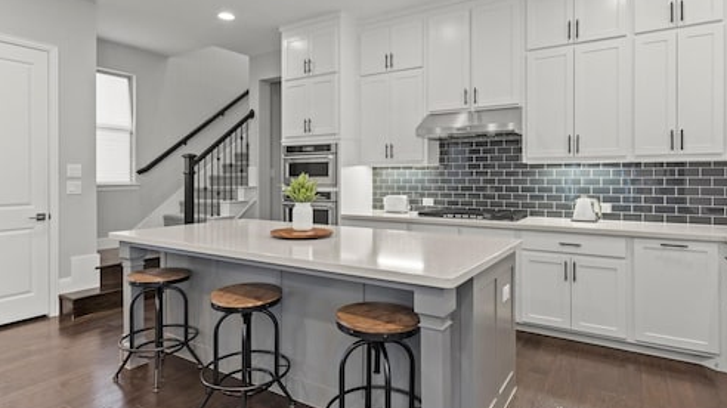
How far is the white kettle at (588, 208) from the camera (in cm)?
372.1
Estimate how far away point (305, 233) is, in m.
2.744
